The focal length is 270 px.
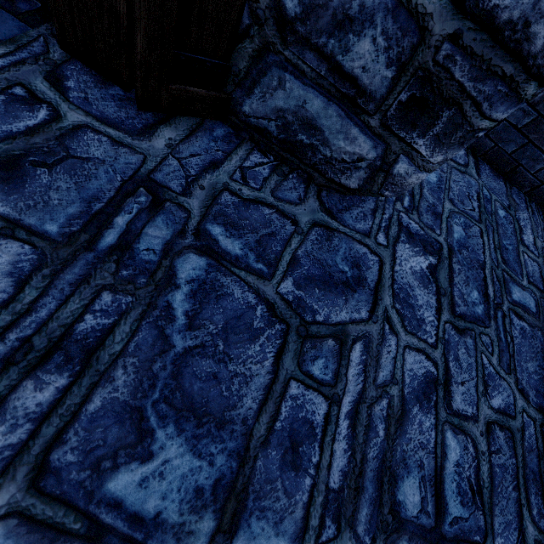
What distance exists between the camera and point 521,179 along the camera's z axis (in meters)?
3.06

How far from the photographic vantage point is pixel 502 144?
112 inches

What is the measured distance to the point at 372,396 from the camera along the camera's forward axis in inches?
52.4

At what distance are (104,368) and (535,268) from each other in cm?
351

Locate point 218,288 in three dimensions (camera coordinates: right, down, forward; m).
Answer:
(-0.24, 0.07, 1.21)

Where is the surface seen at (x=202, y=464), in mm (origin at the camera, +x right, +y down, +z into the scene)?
(-242, 672, 949)

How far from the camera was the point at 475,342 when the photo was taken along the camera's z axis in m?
1.81

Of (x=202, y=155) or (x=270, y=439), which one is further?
(x=202, y=155)

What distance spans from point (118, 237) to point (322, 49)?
1.17 m

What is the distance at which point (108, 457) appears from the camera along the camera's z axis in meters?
0.86

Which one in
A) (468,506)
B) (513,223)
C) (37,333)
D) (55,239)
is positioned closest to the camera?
(37,333)

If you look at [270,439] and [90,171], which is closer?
[270,439]

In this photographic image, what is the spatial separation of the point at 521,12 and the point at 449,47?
20 cm

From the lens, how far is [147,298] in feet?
3.53

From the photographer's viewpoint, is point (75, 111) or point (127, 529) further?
point (75, 111)

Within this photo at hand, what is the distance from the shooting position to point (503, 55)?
3.23 feet

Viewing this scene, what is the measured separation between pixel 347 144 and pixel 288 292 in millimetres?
846

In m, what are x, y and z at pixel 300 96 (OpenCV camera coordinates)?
(0.14, -0.86, 1.33)

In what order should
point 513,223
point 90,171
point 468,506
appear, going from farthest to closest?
point 513,223, point 468,506, point 90,171

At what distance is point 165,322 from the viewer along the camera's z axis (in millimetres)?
1071

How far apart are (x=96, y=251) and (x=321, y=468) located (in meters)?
1.25

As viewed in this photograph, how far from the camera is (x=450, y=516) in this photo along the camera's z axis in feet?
4.13

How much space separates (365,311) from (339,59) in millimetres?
1201
